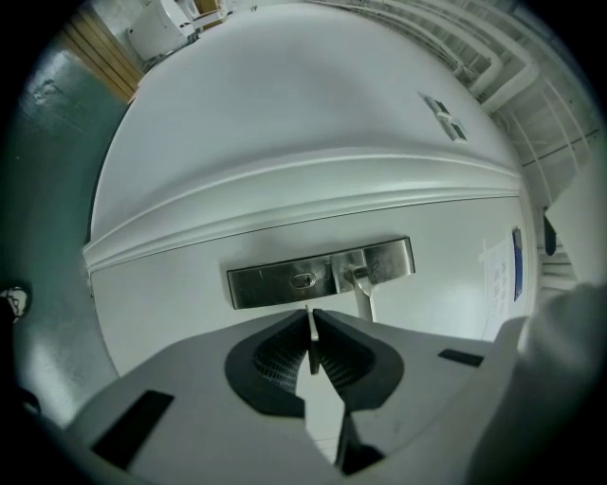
farther item, point (228,291) vs point (380,332): Point (228,291)
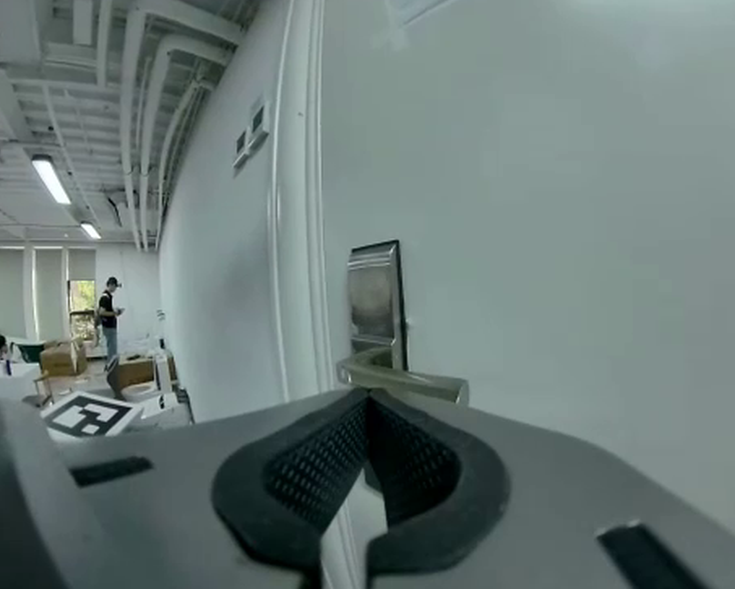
farther item, point (262,218) vs point (177,403): Point (177,403)
